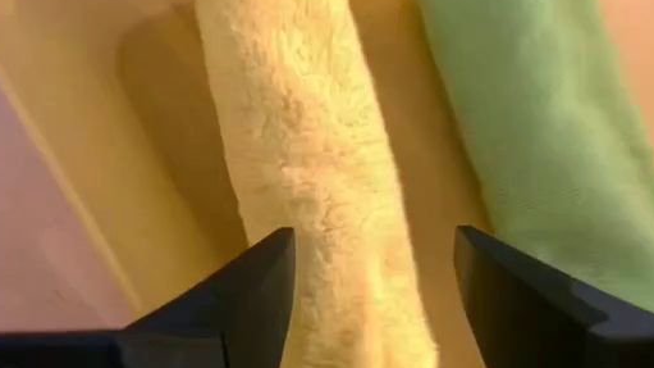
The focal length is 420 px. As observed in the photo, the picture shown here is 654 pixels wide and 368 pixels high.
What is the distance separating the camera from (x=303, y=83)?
11.5 centimetres

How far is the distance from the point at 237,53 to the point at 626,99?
0.167 meters

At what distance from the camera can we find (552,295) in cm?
6.7

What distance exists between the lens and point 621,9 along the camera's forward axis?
182 mm

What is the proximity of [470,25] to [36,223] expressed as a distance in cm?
16.2

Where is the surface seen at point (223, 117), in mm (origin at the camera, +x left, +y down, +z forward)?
(30, -19, 120)

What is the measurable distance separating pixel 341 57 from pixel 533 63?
0.075 metres

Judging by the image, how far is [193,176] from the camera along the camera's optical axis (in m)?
0.147

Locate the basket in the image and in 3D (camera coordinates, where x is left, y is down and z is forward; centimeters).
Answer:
(45, 109), at (9.1, -2.4, 13.4)

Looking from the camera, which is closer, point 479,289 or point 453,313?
point 479,289

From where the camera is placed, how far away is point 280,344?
89mm

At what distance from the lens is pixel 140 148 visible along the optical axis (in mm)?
145

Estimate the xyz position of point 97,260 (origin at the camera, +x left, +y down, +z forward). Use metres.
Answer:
(0.076, 0.025, 0.139)

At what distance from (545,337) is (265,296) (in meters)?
0.048

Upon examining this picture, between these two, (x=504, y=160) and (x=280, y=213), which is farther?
(x=504, y=160)

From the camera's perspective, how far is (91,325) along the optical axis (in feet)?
0.462

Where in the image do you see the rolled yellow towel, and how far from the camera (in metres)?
(309,159), 0.115 metres

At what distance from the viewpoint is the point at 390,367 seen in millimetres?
123
